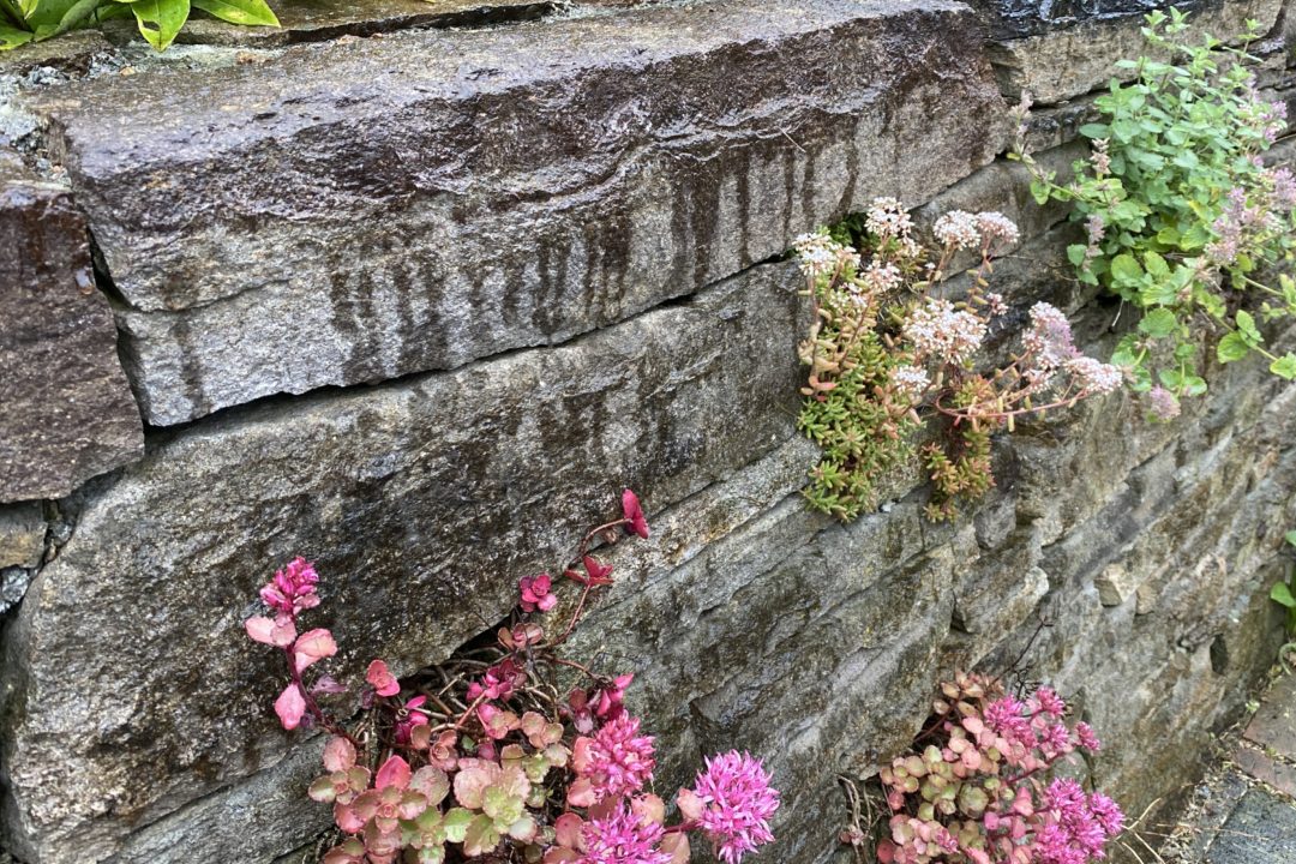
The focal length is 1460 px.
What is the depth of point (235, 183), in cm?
65.2
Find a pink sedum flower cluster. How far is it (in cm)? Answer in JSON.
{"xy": [735, 804], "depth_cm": 83.6}
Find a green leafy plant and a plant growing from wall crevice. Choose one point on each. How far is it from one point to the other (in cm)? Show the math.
Green leafy plant: pixel (1206, 223), depth ≈ 109.3 cm
Plant growing from wall crevice: pixel (922, 361), depth ≈ 98.2 cm
Gap across the image ≈ 25.2 cm
Depth gap = 109.3 − 98.2 = 11.1 cm
Distance = √(gap across the image² + depth gap²) = √(25.2² + 11.1²) = 27.5 cm
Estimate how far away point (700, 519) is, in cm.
87.8
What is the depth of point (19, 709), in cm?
65.2
